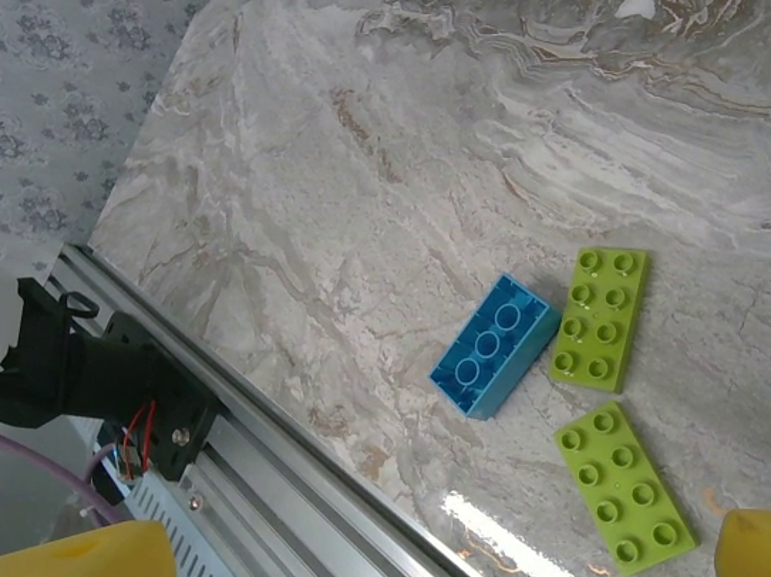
**Question:** How far to go forward till I'm level with the lime green lego at pixel (643, 529)? Use mm. Leave out the unit.
**Answer:** 91

**Question:** In this image, is the blue brick at pixel (508, 331) less than 130 millimetres from the tips of the fingers?
**Answer:** no

**Question:** Please report the left/right offset of the lime green lego at pixel (643, 529) from the gripper. Use mm. Leave out the unit. Use signs: + is left.
**Answer:** -79

